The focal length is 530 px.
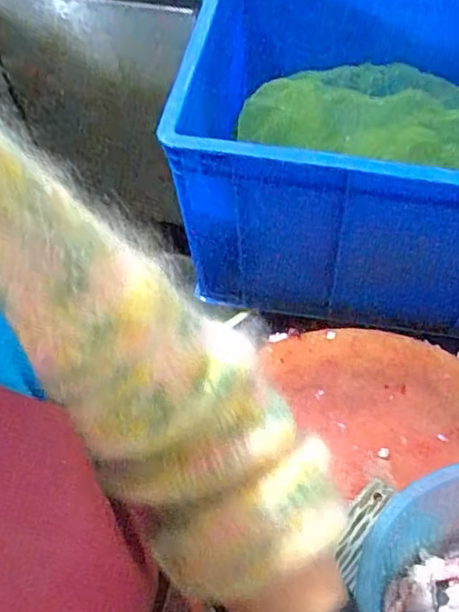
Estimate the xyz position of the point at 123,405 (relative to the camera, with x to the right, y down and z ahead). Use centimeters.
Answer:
(-4.6, 4.9, 24.2)

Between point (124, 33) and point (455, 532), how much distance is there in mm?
1175

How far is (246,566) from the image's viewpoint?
0.831ft

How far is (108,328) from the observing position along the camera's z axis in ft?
0.731

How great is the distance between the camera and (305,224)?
59.8 cm

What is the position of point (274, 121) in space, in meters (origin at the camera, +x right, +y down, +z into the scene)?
(0.057, -0.182, 0.665)

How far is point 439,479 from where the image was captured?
0.421m

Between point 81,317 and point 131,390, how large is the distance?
44 mm

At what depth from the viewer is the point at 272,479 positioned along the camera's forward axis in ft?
0.855

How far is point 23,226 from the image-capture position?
20.1cm

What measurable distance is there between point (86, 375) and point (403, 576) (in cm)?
38.6

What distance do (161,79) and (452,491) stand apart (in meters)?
1.112

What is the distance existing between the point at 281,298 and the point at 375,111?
0.220 metres

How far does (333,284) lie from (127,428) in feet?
1.475

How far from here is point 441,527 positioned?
1.508 ft

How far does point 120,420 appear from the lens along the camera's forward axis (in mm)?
241

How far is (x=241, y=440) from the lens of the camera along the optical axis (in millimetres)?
264

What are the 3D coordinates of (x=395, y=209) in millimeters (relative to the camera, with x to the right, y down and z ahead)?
(165, -81, 550)
